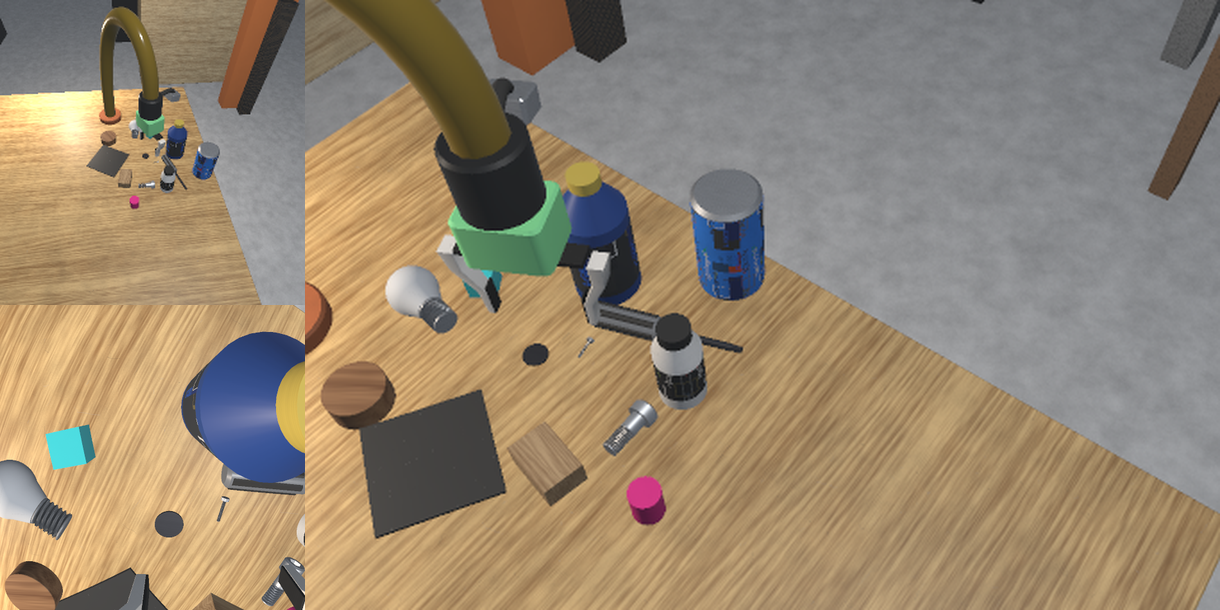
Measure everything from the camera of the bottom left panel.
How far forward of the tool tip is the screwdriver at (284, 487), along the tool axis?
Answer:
About 5.4 centimeters.
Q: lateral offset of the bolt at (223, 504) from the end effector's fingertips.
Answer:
1.7 centimeters to the right.
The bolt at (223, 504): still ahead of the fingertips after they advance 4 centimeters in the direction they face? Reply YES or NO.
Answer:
YES.
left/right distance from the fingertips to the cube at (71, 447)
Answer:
10.0 centimeters to the left.
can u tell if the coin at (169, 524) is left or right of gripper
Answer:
Left.
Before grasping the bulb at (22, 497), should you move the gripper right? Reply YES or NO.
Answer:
NO.
